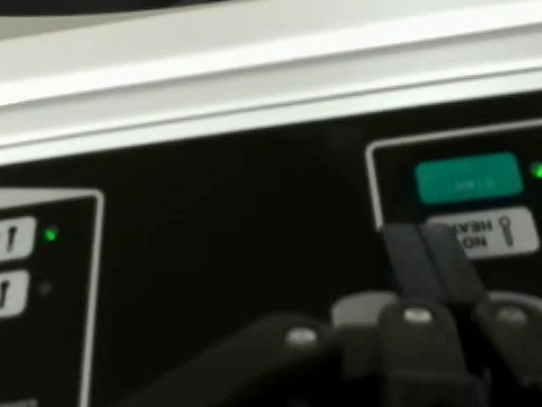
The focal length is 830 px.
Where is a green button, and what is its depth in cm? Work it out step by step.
Position in the image: (468, 176)
Endpoints: (417, 185), (520, 173)
Span in pixels = √((520 - 417)² + (185 - 173)²) = 104 px
Actual span ≈ 2.4 cm
Depth = focal length × actual span / span in pixels = 830 × 2.4 / 104 = 19.2 cm
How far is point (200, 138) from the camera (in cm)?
21.9
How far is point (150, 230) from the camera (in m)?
0.204
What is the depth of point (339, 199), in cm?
20.1
